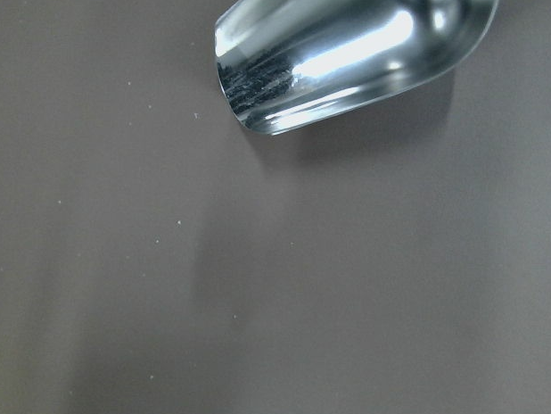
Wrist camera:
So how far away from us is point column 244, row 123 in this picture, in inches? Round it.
About 9 inches.

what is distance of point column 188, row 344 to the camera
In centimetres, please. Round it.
Estimated at 23 centimetres.

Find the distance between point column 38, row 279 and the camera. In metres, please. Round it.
It's about 0.23 metres away.

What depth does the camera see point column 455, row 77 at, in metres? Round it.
Depth: 0.24 metres.

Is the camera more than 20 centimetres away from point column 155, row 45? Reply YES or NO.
YES

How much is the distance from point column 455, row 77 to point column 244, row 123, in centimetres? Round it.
My estimate is 12 centimetres.

